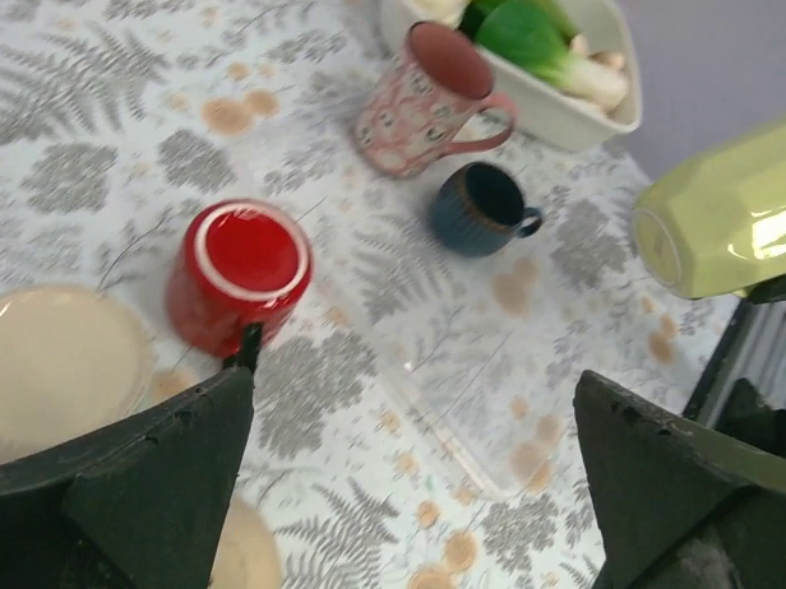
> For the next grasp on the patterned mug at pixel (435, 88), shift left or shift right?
right
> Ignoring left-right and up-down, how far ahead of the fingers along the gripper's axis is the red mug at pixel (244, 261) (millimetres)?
161
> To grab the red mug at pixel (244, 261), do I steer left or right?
left
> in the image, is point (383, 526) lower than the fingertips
yes
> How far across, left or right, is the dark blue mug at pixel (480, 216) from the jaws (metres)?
right: 0.058
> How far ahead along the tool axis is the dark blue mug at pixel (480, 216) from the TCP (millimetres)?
298
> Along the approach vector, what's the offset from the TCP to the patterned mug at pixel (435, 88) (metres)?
0.346
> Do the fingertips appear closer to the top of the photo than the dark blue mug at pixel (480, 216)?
no
